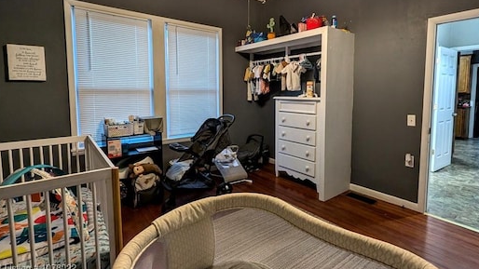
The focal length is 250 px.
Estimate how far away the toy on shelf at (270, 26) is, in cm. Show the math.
Edges: (270, 17), (271, 39)
True size ≈ 32.1 cm
Apparent size = √((271 − 270)² + (39 − 17)²) = 22 px
Depth = focal length × true size ÷ apparent size = 250 × 32.1 ÷ 22 = 364.8 cm
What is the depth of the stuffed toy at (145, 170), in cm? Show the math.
Edges: (129, 172), (161, 170)
True size ≈ 35.3 cm
Apparent size = √((161 − 129)² + (172 − 170)²) = 32 px
Depth = focal length × true size ÷ apparent size = 250 × 35.3 ÷ 32 = 275.8 cm
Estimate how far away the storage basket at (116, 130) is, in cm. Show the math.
Edges: (104, 131), (133, 129)
True size ≈ 32.9 cm
Apparent size = √((133 − 104)² + (131 − 129)²) = 29 px
Depth = focal length × true size ÷ apparent size = 250 × 32.9 ÷ 29 = 283.6 cm
